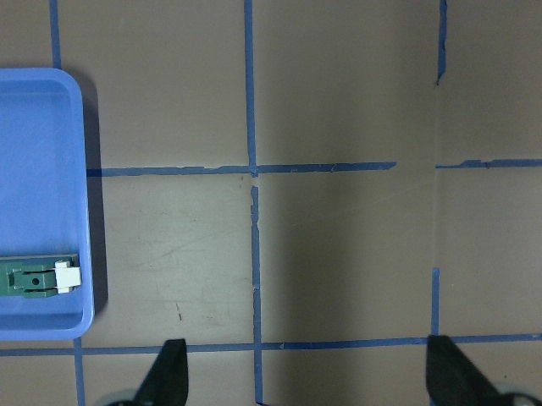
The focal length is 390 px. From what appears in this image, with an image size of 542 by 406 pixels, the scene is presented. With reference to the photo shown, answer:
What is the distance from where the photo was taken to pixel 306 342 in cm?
53.0

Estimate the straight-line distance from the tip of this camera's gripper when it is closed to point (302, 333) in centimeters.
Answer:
38.8

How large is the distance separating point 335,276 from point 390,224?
0.100 m

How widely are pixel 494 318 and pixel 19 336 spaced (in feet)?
2.044

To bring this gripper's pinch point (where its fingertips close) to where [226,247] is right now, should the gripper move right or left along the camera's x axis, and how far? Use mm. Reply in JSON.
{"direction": "left", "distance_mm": 75}

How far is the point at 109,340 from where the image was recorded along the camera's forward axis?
52.3 cm

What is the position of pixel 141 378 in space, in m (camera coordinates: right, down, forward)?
(-0.181, 0.239, 0.530)

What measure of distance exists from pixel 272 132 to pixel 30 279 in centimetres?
34.3

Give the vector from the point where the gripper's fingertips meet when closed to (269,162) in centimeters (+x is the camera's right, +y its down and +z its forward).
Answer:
(-1.8, -10.9, 34.4)

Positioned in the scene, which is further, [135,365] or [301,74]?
[135,365]

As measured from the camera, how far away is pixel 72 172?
1.631 feet

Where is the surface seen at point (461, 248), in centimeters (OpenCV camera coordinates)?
(24.9, 6.1, 52.2)

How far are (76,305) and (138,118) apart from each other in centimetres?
25.8

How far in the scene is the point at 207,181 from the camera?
0.505 m

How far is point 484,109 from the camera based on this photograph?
1.656 ft

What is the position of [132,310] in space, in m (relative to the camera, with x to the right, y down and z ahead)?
(-0.189, 0.144, 0.520)

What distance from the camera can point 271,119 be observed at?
19.66 inches

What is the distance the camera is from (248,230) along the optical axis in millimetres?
513

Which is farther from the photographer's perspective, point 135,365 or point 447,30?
point 135,365

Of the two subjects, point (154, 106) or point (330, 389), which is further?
point (330, 389)

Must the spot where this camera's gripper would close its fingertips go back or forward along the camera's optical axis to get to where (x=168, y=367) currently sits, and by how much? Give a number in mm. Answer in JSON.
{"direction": "back", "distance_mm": 38}

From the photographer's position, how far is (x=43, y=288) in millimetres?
467

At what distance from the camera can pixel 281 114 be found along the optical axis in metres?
0.499

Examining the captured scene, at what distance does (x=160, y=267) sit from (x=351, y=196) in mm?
267

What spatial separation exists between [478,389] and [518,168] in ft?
1.609
